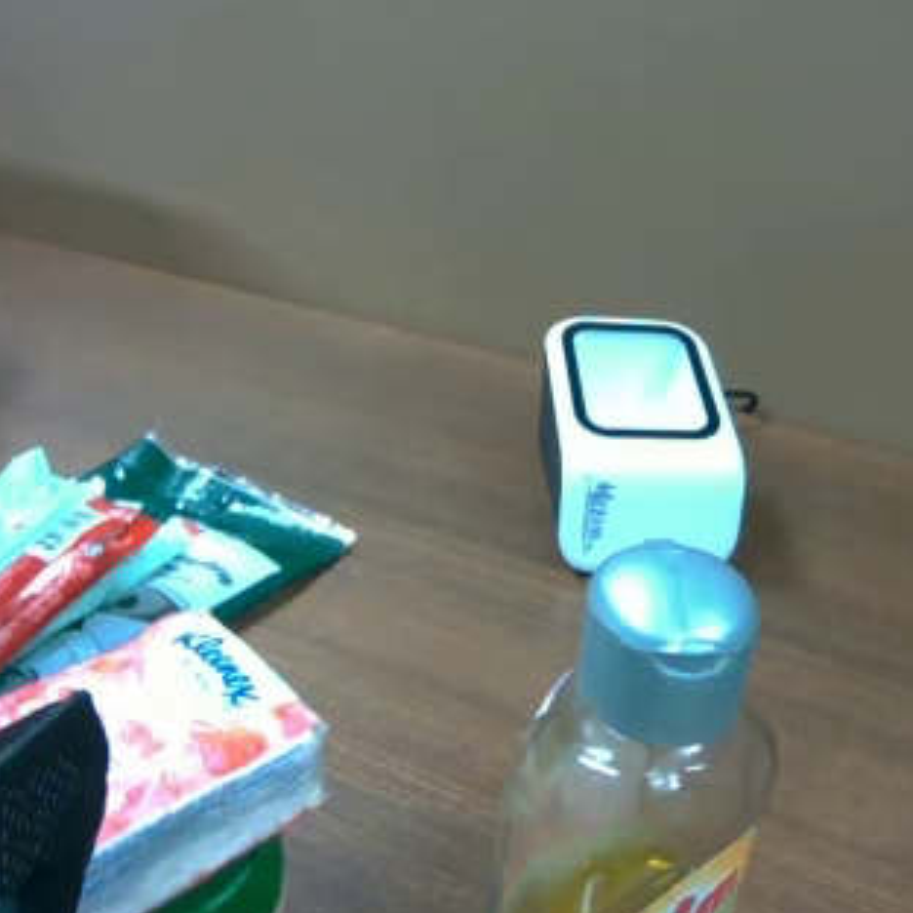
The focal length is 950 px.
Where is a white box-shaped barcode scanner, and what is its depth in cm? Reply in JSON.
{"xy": [642, 449], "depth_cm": 44.6}
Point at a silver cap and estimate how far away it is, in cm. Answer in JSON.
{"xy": [668, 636], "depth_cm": 16.4}
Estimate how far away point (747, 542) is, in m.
0.49
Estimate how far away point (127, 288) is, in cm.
73.7
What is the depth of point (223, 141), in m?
0.72
